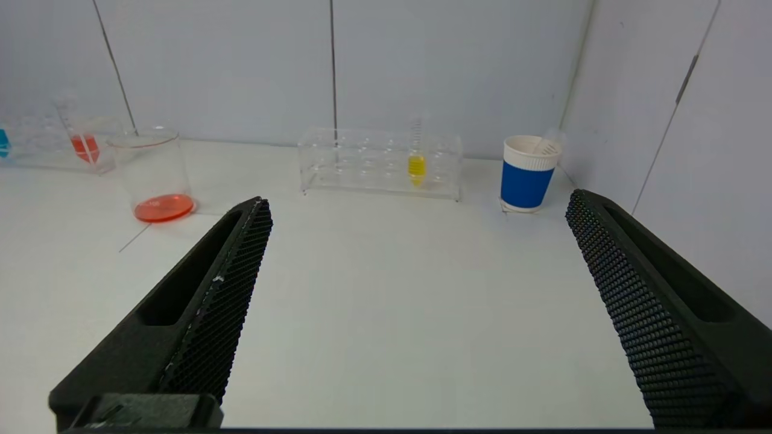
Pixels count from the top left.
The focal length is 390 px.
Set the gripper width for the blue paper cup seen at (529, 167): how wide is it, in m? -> ~0.06 m
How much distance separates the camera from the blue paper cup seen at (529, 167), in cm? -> ~51 cm
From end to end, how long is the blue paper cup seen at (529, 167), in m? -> ~0.11 m
